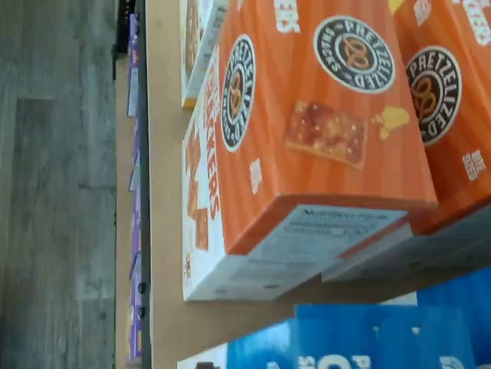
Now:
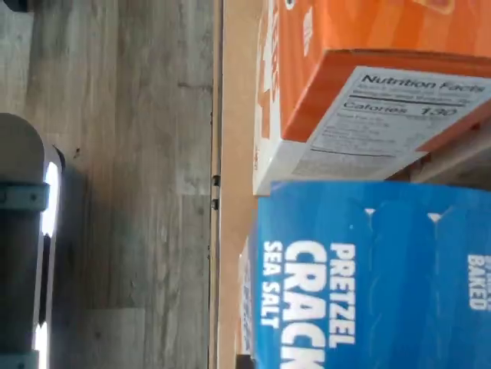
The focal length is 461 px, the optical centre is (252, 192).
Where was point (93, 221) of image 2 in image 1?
out of view
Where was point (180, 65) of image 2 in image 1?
[81, 167]
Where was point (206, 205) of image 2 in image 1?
[110, 309]
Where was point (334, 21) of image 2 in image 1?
[282, 173]
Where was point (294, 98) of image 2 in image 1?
[241, 222]
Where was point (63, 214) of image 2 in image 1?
out of view
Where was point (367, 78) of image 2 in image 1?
[305, 211]
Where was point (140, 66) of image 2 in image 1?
[38, 168]
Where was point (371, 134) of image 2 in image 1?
[302, 248]
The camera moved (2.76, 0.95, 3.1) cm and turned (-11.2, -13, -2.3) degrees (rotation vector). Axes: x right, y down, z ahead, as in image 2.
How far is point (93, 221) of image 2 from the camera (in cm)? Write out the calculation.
In image 1: out of view, so can't triangulate
Depth ~ 102.7 cm
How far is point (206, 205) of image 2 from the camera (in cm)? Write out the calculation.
In image 1: (110, 309)
Lens distortion: small
Without the rotation = (110, 309) rotated by (11.2, 13, 2.3) degrees = (219, 210)
Shift in x = 219 - 206 = 13 px
Pixels from centre = 219 - 252 = -33 px
Depth = (focal length * move right - pixels from centre * move ahead) / shift = (461 * 2.76 - (-33) * 3.1) / 13 = (1272.36 - (-102.3)) / 13 = 1374.66 / 13 = 105.7 cm
